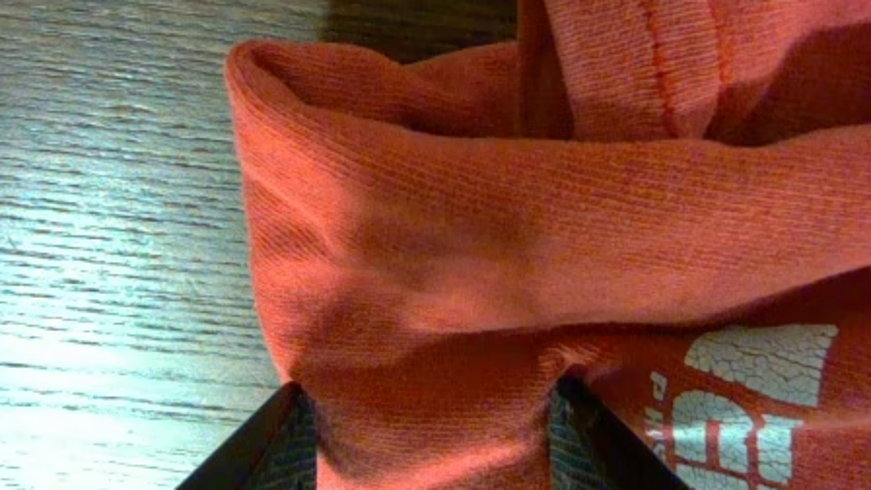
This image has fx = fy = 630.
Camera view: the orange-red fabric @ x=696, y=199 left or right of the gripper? right
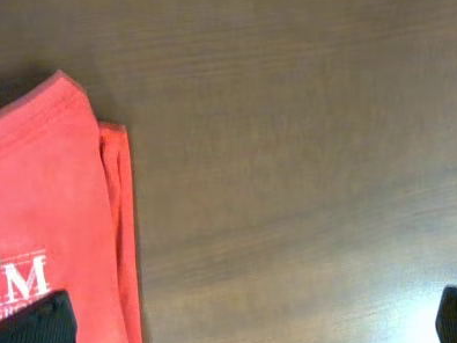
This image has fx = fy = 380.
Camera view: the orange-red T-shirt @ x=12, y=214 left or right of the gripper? left
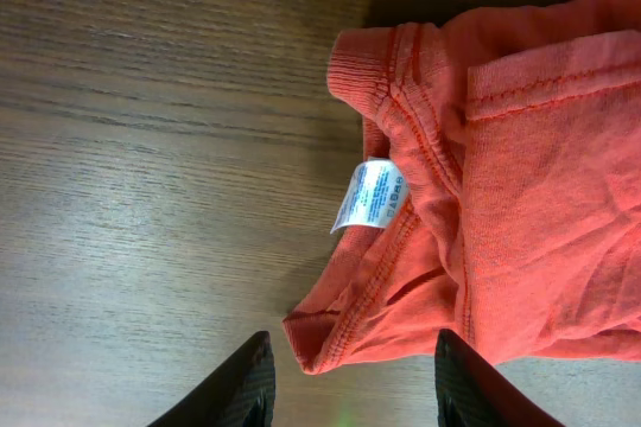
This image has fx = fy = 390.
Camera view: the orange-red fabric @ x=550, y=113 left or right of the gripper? right
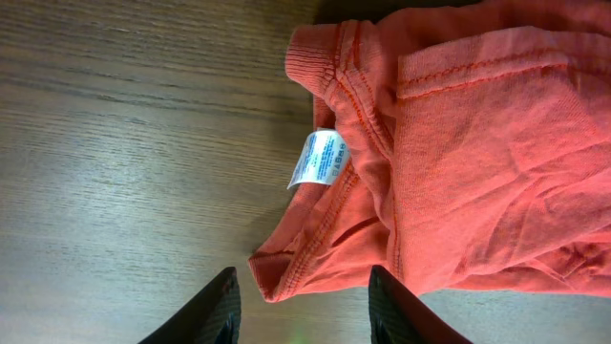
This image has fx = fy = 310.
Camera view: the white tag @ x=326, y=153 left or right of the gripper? right
